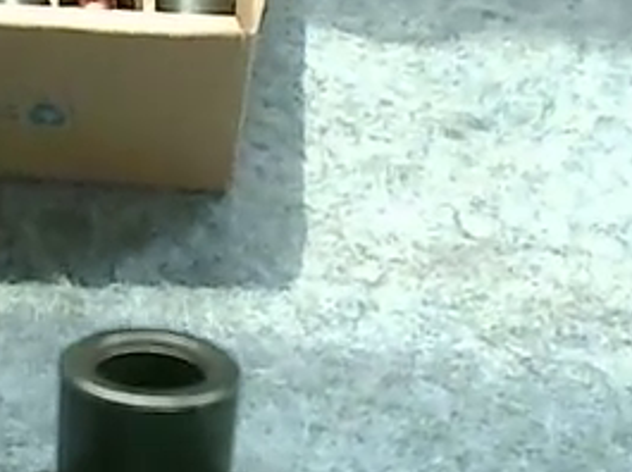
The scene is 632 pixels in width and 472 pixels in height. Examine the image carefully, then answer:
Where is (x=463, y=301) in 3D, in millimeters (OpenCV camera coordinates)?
(31, 14, 233)

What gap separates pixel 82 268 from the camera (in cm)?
22.5

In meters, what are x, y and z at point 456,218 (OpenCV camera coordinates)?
(0.031, -0.004, 0.244)

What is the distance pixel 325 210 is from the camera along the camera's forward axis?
0.789 feet

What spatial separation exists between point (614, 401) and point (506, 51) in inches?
3.64

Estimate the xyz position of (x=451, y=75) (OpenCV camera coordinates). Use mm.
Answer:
(32, -38, 266)

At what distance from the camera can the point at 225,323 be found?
22.2cm

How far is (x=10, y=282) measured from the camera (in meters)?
0.221

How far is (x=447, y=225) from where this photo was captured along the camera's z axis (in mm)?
243

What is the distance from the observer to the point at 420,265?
236mm

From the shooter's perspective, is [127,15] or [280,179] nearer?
[127,15]

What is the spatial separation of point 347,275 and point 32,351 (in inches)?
2.70

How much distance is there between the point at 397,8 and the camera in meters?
0.275

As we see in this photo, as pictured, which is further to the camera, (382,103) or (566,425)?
(382,103)

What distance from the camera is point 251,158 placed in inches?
9.67

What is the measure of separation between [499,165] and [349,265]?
45 mm

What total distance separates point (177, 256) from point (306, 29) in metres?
0.072

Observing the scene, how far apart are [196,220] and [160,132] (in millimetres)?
24

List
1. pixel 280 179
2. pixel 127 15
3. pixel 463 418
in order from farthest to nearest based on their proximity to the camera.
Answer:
pixel 280 179
pixel 463 418
pixel 127 15

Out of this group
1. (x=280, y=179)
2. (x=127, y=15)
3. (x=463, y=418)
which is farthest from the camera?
(x=280, y=179)

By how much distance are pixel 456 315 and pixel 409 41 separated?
2.97 inches

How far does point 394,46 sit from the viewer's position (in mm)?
268

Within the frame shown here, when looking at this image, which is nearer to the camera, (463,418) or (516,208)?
(463,418)
